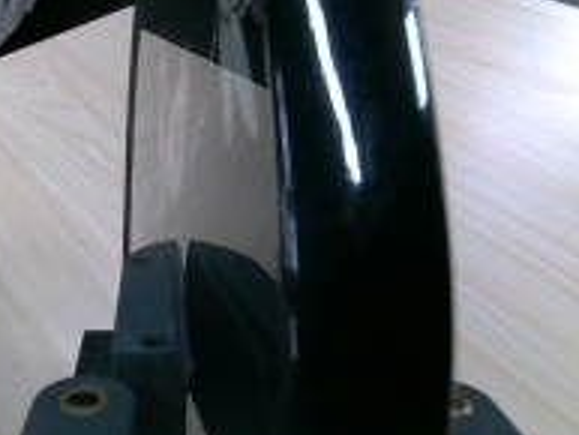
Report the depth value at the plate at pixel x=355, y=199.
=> 0.064 m.
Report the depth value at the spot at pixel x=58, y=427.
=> 0.065 m.
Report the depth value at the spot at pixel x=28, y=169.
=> 0.388 m.
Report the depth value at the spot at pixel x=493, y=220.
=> 0.353 m.
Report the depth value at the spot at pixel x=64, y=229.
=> 0.347 m.
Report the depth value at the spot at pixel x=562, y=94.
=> 0.440 m.
